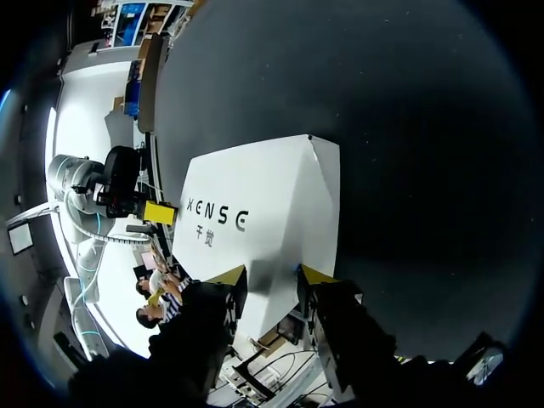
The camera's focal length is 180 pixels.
[request] Give an estimate of the distance between the spot at pixel (138, 136) and the spot at pixel (298, 108). (Unit: m) Format: JSON
[reply] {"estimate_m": 2.53}
[request] Give an estimate of the distance between the spot at pixel (389, 305) and the spot at pixel (366, 303). (Unit: m) Format: JSON
[reply] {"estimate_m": 0.02}
[request] Give an estimate of the distance between the spot at pixel (269, 110) and the spot at pixel (285, 234). (Unit: m) Format: JSON
[reply] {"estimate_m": 0.13}
